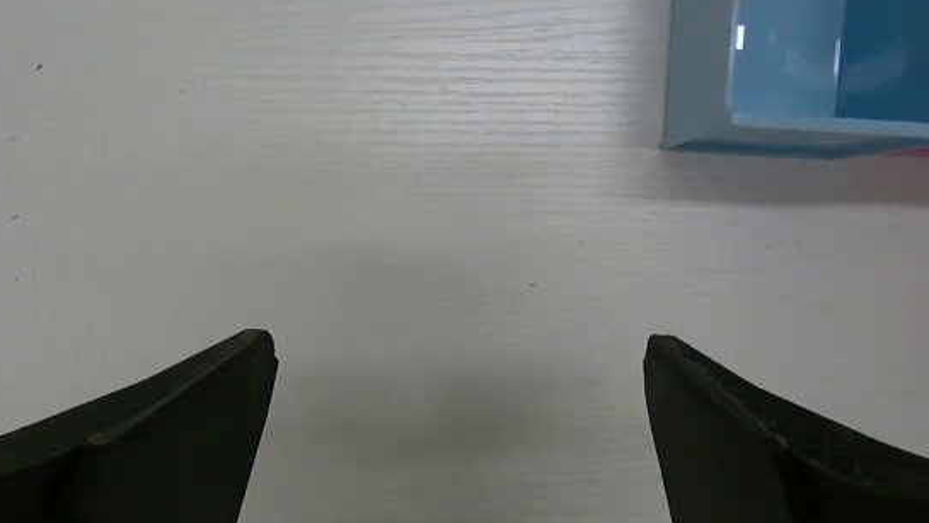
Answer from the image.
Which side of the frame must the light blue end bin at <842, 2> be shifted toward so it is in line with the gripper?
Left.
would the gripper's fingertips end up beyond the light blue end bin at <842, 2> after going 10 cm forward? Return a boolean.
False
